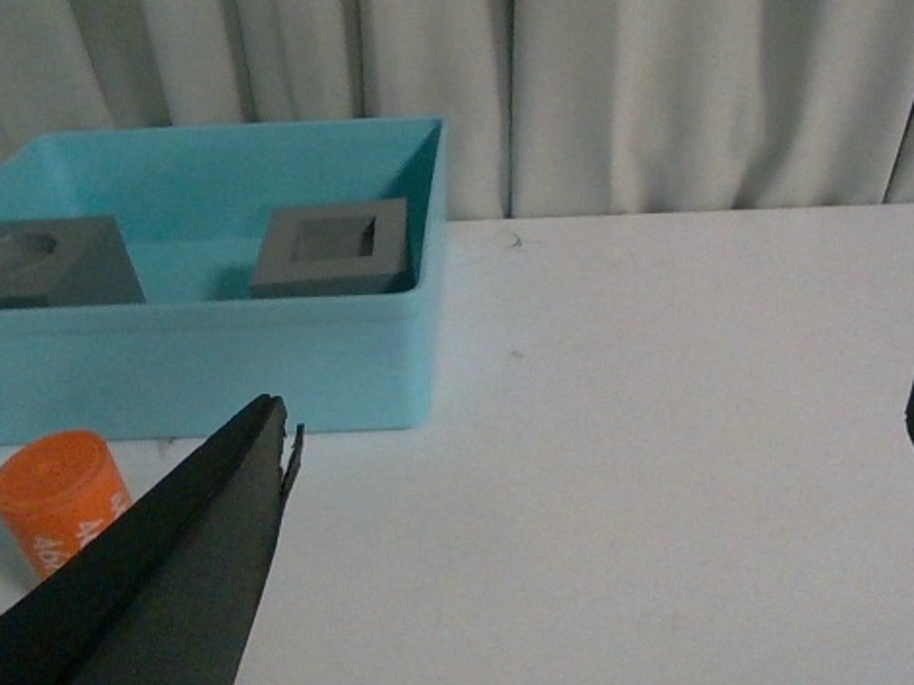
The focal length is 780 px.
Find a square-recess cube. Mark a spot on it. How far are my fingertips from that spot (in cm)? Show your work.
Where the fingertips would meet: at (564, 402), depth: about 10.0 cm
Square-recess cube: at (336, 249), depth: about 48.1 cm
Ahead = object depth - fingertip depth = 48.1 - 10.0 = 38.1 cm
Right of the fingertips: about -11.2 cm
Down from the fingertips: about -1.0 cm
Distance = sqrt(ahead^2 + right^2 + down^2) = sqrt(38.1^2 + (-11.2)^2 + (-1.0)^2) = 39.7 cm
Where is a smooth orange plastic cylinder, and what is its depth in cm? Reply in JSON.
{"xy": [57, 491], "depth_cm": 31.7}
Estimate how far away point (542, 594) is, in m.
0.362
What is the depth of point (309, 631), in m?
0.350
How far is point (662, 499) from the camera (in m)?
0.408
